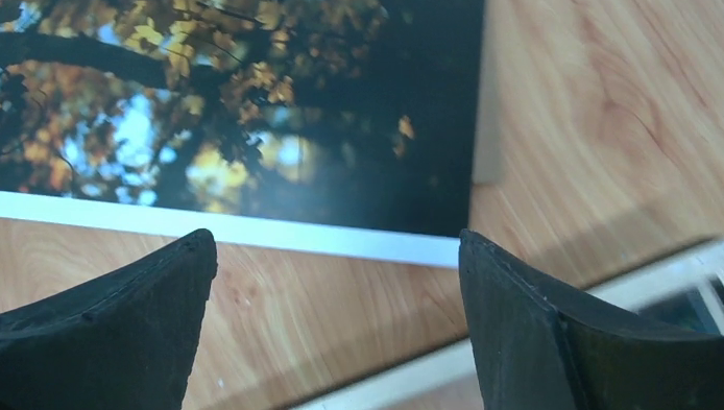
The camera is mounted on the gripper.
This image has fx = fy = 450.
<question>What's the depth of the surface at 553,227 in this frame? Roughly is fine.</question>
<answer>roughly 30 cm</answer>
<question>Find the distance between the surface at 462,106 and the surface at 141,246. Roughly is fine.</question>
<answer>roughly 22 cm</answer>
<question>From this vantage point, how far off is the surface at 462,106? Roughly is fine.</question>
<answer>roughly 28 cm</answer>
<question>Measure how far the surface at 553,227 and the surface at 4,199 are from each other. Roughly is fine.</question>
<answer>roughly 36 cm</answer>
<question>what is distance of the surface at 694,20 to the camera
Roughly is fine.</question>
<answer>roughly 31 cm</answer>
